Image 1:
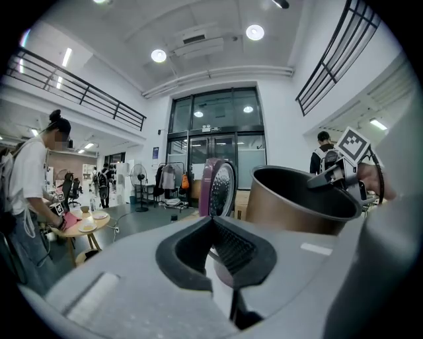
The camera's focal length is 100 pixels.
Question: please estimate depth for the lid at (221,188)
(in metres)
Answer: 0.37 metres

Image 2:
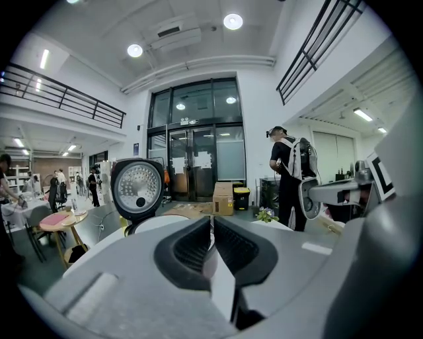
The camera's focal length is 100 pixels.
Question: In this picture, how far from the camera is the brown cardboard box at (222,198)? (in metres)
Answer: 2.23 metres

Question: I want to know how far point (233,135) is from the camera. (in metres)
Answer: 3.06 metres

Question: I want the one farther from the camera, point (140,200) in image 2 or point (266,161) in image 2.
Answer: point (266,161) in image 2

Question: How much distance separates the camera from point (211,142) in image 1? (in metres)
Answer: 3.29 metres

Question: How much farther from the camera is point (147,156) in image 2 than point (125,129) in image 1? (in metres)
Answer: 0.78 metres

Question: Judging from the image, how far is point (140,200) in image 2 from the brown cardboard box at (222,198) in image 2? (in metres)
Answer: 2.01 metres

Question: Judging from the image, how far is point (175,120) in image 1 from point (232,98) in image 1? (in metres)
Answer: 2.48 metres

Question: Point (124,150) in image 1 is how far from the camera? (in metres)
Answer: 4.16 metres

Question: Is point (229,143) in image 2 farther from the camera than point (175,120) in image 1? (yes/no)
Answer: no

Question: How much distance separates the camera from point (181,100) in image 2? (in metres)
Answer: 3.33 metres

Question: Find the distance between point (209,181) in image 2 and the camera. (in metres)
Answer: 3.16 metres

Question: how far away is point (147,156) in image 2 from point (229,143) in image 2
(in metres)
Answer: 3.09 metres

